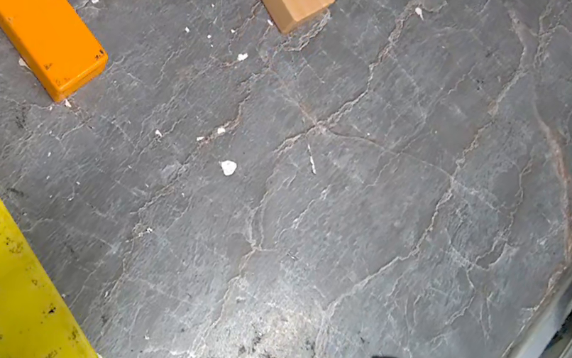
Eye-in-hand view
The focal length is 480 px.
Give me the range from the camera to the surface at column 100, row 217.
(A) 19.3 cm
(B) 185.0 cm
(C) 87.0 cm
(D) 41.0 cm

(A)

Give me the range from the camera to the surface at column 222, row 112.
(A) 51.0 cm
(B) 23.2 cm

(B)

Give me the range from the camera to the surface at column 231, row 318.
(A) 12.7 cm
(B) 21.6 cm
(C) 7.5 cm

(B)

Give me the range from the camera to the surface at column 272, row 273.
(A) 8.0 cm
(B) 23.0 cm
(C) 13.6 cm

(B)

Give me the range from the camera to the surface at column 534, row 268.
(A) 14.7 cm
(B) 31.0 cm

(B)

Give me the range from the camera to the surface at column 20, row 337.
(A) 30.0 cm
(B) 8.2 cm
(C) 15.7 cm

(C)

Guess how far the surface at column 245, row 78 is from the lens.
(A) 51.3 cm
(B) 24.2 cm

(B)

